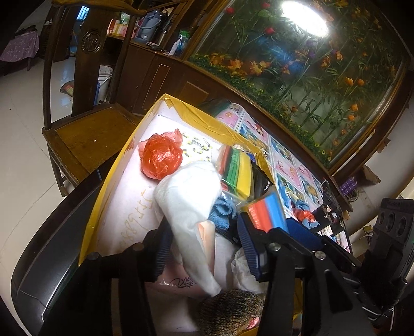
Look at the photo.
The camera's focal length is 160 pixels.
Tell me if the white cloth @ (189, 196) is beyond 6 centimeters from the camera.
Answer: yes
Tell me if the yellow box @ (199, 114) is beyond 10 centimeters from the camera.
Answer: yes
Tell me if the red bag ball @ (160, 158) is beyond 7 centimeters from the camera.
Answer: yes
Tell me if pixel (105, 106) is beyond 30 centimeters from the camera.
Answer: yes
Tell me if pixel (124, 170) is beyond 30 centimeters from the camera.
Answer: no
